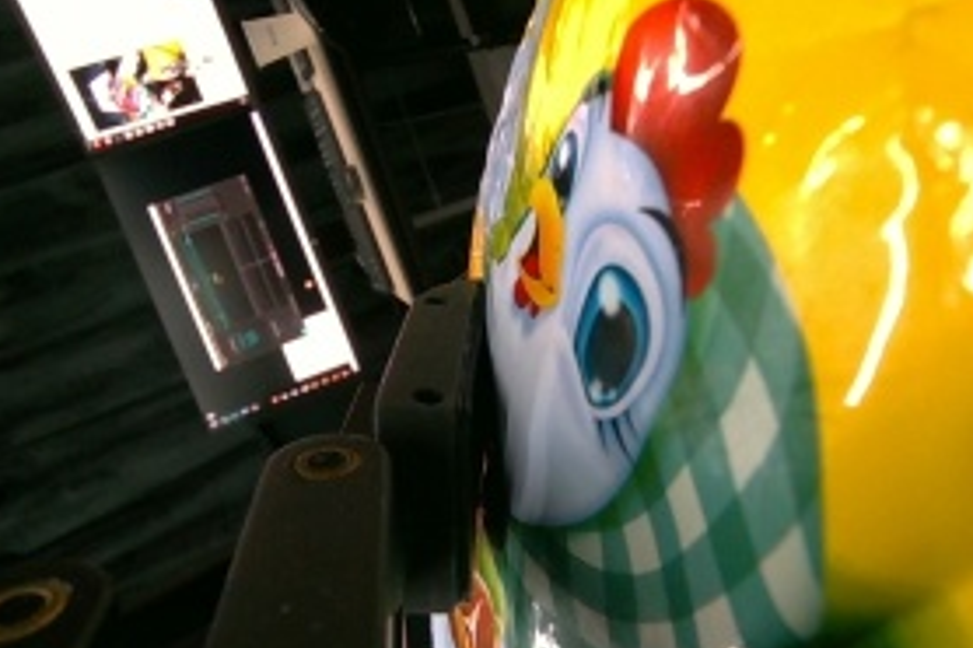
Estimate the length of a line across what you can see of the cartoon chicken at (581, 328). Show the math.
True size ~ 5.8 cm
Opposite edges: (511, 513), (707, 3)
Size in pixels = sqrt((707 - 511)**2 + (513 - 3)**2) = 546 px
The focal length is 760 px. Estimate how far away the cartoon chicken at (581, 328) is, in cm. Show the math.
Depth = focal length * true size / size in pixels = 760 * 5.8 / 546 = 8.1 cm
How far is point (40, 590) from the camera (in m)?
0.067
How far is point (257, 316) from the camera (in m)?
1.676
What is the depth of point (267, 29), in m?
1.303
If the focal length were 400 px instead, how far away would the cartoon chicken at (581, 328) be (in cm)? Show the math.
Depth = focal length * true size / size in pixels = 400 * 5.8 / 546 = 4.2 cm
